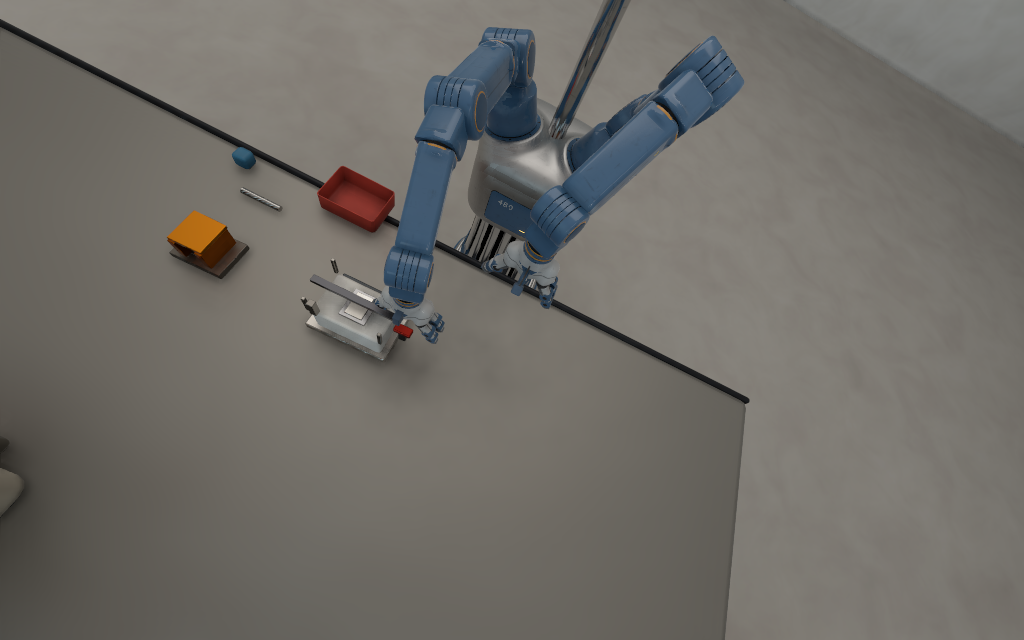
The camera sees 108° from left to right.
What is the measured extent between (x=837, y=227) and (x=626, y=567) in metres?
3.581

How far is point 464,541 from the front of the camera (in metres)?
0.814

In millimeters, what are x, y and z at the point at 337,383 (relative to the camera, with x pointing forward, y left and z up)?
(864, 400, -146)

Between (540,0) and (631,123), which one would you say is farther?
(540,0)

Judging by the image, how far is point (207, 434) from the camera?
0.763 meters

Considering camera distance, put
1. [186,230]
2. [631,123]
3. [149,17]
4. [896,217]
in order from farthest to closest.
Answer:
[896,217], [149,17], [186,230], [631,123]

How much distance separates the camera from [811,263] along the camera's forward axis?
2.861 m

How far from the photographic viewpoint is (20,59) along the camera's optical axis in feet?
3.113

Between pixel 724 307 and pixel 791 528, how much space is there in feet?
4.167

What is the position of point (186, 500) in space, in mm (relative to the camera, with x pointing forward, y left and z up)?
(716, 619, -343)

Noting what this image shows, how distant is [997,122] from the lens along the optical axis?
191.25 inches

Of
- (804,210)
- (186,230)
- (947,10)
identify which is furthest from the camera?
(947,10)

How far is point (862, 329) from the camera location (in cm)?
273.3

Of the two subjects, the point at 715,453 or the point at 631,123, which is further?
the point at 715,453

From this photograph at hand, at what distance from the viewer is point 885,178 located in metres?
3.664

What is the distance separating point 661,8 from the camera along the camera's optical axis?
373.7 centimetres

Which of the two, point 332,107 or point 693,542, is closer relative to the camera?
point 693,542

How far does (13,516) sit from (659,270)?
102.73 inches

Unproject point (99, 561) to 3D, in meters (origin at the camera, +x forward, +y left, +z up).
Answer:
(0.655, 0.717, -0.420)

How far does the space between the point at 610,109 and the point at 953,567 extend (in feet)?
11.825

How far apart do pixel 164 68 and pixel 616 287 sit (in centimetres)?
274.4

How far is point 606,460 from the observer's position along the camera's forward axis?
96.7cm

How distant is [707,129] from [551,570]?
11.572 feet
